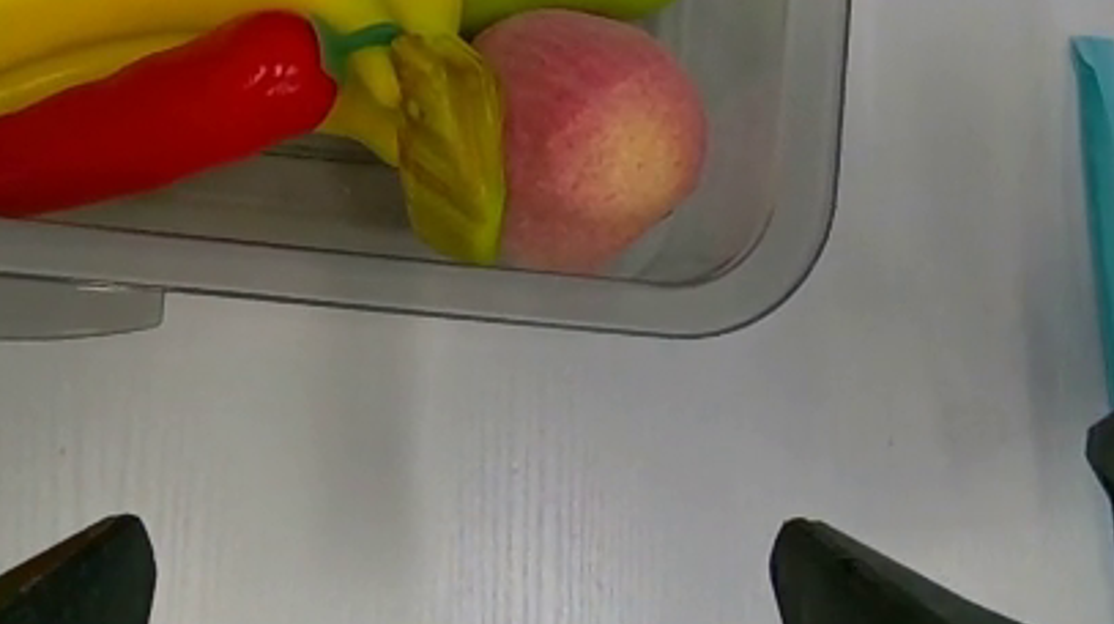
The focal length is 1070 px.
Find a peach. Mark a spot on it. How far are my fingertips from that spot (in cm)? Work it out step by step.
Where the fingertips would meet: at (469, 551), depth ≈ 14.9 cm
Peach: at (603, 113), depth ≈ 27.8 cm
Forward = object depth - fingertip depth = 27.8 - 14.9 = 12.9 cm
Right of the fingertips ≈ 3.3 cm
Down from the fingertips ≈ -9.7 cm
Straight-line distance = √(forward² + right² + down²) = √(12.9² + 3.3² + (-9.7)²) = 16.5 cm
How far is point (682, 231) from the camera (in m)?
0.311
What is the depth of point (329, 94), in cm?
26.0
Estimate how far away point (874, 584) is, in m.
0.117
